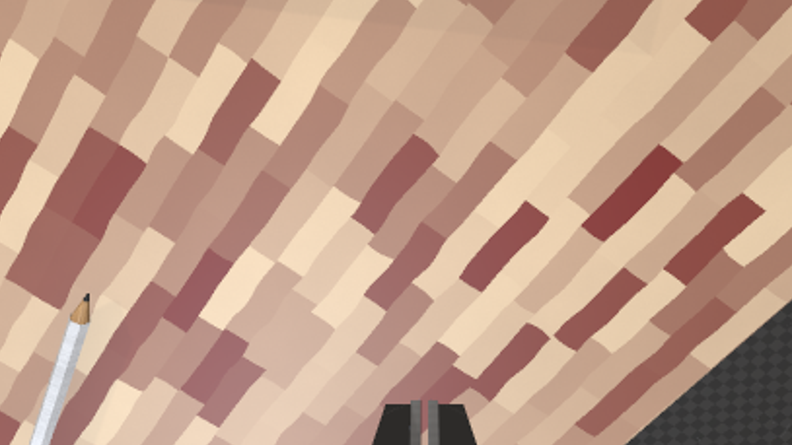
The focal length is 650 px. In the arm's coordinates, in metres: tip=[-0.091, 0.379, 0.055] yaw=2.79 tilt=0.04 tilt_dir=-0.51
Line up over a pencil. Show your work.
Pencil: at (53, 397)
Going straight down, the gripper lands at: (437, 188)
Gap right in the image: about -0.138 m
Gap up in the image: about -0.079 m
Image right, in the arm's axes = (cos(yaw), sin(yaw)) = (cos(2.79), sin(2.79)) = (-0.939, 0.344)
Image up, in the arm's axes = (-sin(yaw), cos(yaw)) = (-0.344, -0.939)
Move = gap right * image right + gap up * image up = -0.138 * (-0.939, 0.344) + (-0.079) * (-0.344, -0.939) = (0.157, 0.027) m
Goal = tip + move = (-0.091, 0.379) + (0.157, 0.027) = (0.066, 0.406) m
Distance to move = sqrt(0.157^2 + 0.027^2) = 0.159 m
Lined up before the move (within 0.02 m)? 0.159 >= 0.02, so no
